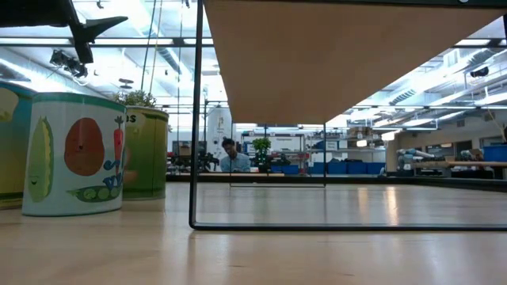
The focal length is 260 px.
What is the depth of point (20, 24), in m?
0.405
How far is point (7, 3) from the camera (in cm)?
37.6
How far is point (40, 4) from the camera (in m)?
0.393
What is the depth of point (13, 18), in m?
0.389
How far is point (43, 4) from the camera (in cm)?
39.4
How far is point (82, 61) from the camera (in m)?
0.456
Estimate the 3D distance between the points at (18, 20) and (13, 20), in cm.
0.8
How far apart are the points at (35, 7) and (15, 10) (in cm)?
2.6
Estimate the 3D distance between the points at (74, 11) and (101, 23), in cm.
4.3
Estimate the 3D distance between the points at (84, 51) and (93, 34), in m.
0.033
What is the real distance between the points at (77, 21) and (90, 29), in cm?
3.1
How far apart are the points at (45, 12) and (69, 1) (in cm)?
4.3
